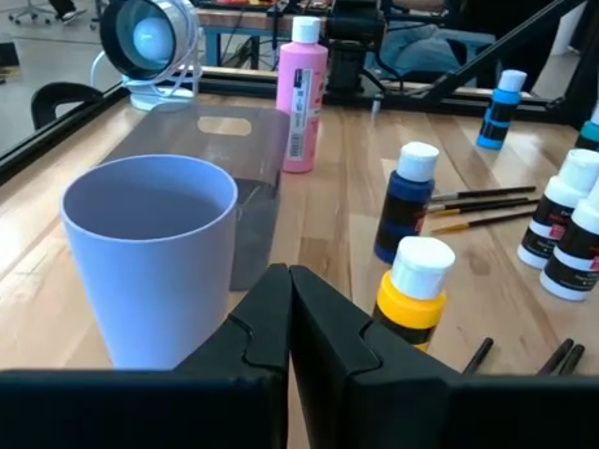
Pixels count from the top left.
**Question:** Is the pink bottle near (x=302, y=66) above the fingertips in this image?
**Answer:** Yes.

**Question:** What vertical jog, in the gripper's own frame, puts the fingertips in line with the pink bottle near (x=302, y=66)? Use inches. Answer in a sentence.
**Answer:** In the gripper's frame, the vertical correction needed to align with the pink bottle near (x=302, y=66) is 2.2 in up.

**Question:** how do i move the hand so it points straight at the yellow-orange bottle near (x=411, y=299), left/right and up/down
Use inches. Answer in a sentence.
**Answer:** Go 2.7 in to the right and 2.1 in down.

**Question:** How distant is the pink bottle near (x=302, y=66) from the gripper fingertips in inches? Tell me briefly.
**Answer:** 14.7 in in a straight line.

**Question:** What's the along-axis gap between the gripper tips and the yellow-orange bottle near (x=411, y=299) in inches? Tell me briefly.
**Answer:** Around 3.4 in forward.

